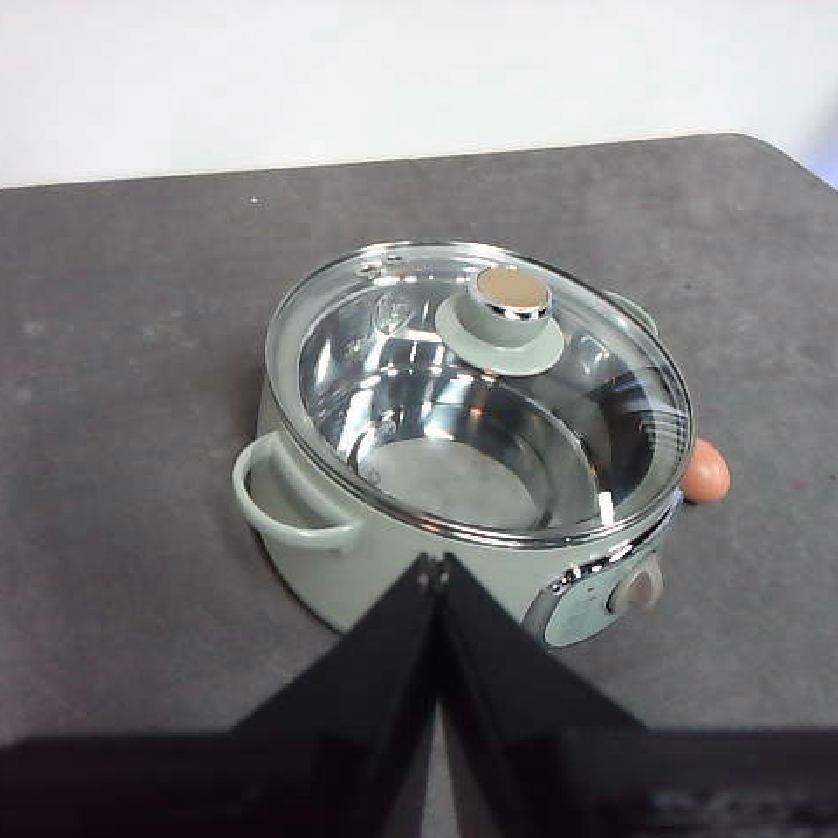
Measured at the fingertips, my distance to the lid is 40 cm.
